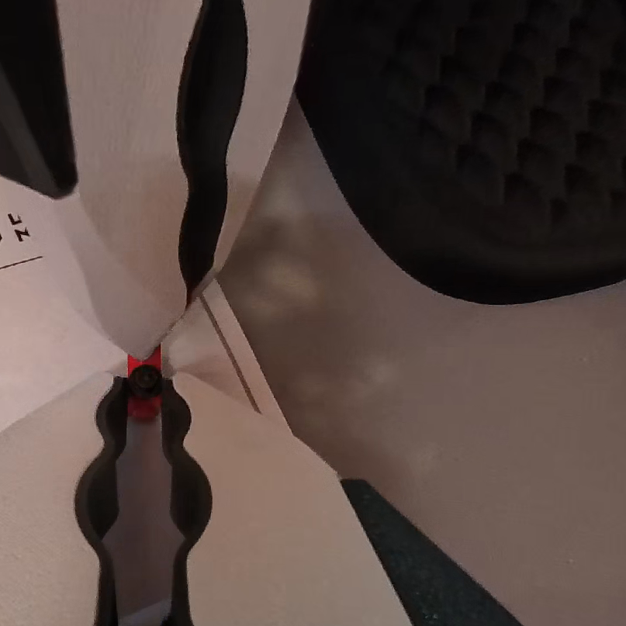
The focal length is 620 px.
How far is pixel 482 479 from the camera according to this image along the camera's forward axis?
0.595 feet

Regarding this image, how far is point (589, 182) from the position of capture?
8.84 inches

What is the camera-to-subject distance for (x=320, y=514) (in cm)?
8.9

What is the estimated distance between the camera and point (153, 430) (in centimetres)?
14.6

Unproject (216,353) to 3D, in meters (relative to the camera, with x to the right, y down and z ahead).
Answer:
(-0.026, 0.011, 0.163)

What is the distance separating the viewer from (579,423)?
204 millimetres

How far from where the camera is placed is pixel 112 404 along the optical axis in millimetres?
109

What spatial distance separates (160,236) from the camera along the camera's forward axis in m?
0.107

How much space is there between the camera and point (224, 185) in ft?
0.401

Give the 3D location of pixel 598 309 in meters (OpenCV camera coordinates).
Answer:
(0.084, 0.002, 0.230)

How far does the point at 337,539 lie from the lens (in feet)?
0.277

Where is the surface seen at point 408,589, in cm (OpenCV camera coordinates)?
(1.1, 3.4, 7.8)
